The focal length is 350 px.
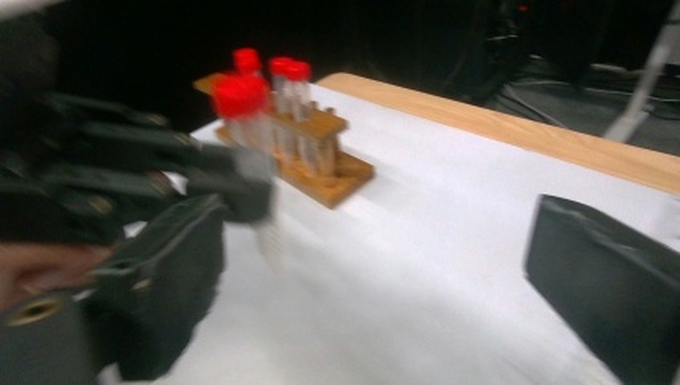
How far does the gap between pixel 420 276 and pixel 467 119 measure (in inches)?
11.28

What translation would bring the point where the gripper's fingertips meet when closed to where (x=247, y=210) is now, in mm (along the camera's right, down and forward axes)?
(-50, 2, 45)

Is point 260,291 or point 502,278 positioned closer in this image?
point 502,278

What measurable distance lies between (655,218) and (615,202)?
29mm

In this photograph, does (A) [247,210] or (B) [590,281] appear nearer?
(B) [590,281]

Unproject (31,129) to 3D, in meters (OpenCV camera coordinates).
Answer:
(-0.130, -0.026, 0.146)

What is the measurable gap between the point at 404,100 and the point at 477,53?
1.070m

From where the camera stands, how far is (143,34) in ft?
3.020

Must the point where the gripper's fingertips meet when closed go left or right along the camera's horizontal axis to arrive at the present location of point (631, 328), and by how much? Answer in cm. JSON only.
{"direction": "right", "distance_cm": 4.5}

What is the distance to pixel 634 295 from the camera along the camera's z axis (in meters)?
0.062

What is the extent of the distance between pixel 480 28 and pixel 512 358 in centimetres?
143.3

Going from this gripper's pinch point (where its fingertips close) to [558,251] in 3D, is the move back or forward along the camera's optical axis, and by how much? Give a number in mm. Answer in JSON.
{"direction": "back", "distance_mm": 34}

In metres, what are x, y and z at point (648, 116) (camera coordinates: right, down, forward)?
(1.263, -0.309, 1.414)

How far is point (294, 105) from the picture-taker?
32.4 cm

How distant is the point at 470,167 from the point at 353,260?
6.66 inches

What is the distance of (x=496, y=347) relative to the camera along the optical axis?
22.7 cm

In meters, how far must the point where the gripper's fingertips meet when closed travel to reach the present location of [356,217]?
0.226

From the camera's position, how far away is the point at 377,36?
1501 millimetres

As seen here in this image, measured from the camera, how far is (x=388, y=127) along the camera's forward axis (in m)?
0.454

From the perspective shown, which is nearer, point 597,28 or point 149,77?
point 149,77

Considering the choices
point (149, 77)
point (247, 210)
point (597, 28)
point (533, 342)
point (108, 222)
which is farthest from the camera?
point (597, 28)

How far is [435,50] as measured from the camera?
1.440m

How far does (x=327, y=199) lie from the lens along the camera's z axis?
344 mm

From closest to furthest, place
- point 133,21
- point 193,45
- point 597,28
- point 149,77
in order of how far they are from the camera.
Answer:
point 133,21
point 149,77
point 193,45
point 597,28

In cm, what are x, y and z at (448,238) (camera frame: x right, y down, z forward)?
(9.4, 4.0, 30.2)

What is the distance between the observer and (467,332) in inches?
9.33

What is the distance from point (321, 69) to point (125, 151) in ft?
4.876
